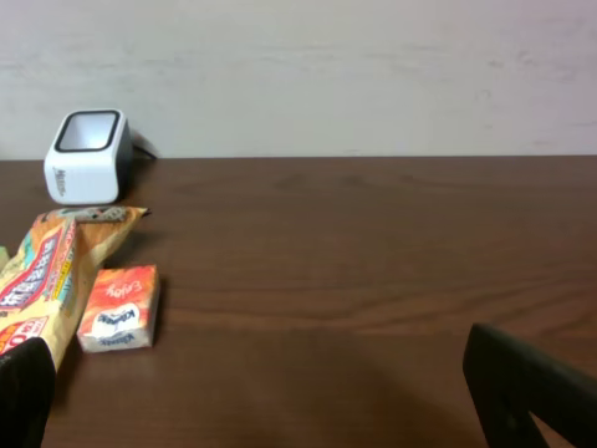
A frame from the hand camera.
[request] For someone standing behind the camera and looking the same way, is the white barcode scanner seen at (88, 156) to their right or left?
[reply] left
[request] For the longest reach from an image edge to the orange box seen at (117, 325), should the arm enter from the right or left edge?
[reply] right
